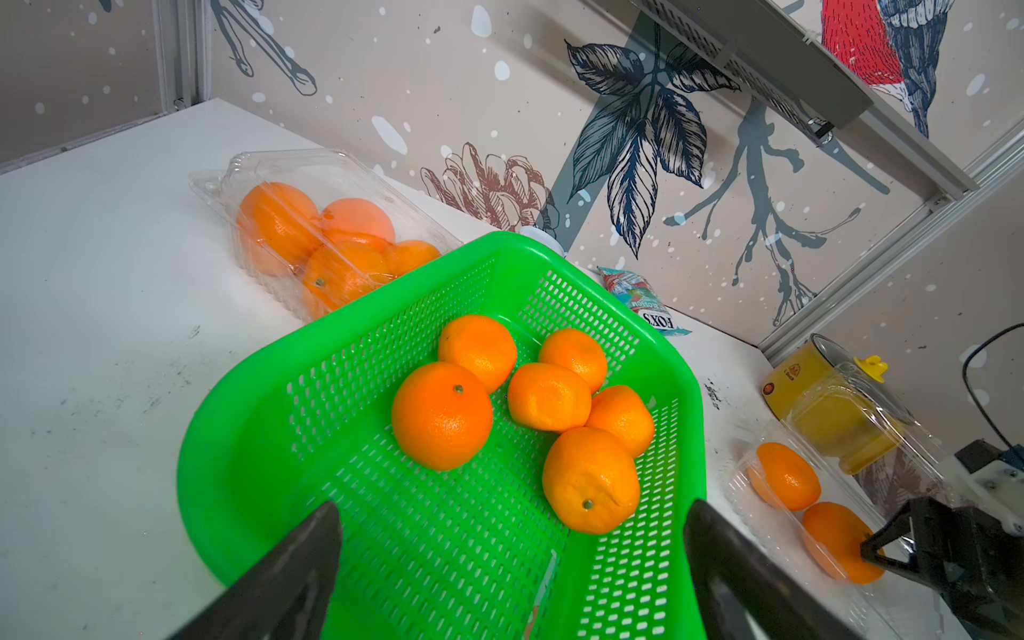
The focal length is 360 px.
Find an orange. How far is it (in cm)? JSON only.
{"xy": [442, 414], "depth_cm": 24.9}
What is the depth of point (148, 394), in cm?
23.2
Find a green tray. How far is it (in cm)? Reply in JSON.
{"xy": [456, 541], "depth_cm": 25.4}
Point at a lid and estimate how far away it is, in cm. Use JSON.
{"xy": [865, 378], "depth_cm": 56.5}
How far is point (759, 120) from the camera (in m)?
0.594
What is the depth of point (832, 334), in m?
0.773
